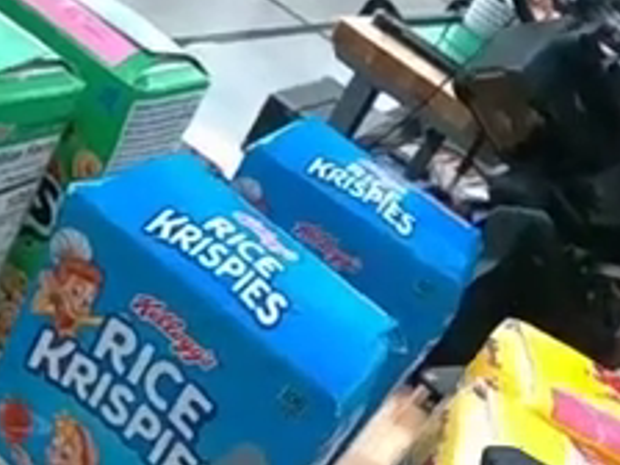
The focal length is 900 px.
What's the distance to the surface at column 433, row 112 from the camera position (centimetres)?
172.1 centimetres
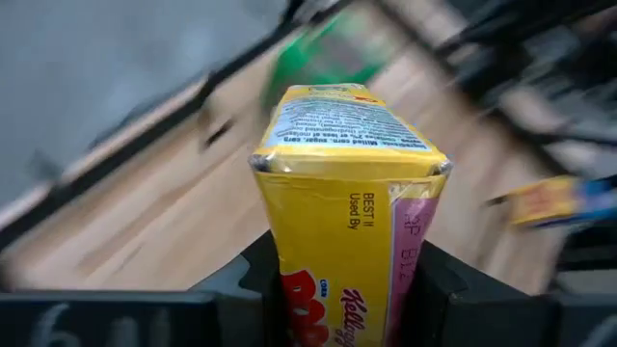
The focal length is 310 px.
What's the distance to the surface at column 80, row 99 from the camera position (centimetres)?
124.1 centimetres
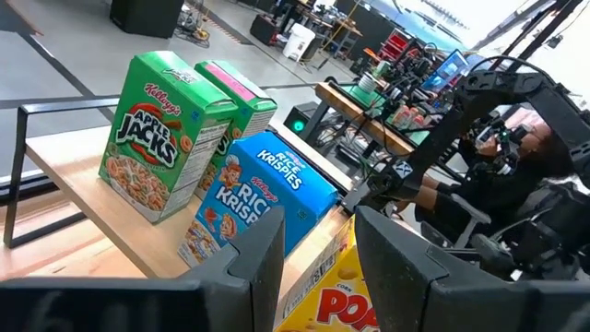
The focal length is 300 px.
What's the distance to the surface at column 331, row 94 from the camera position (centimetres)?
173.0 centimetres
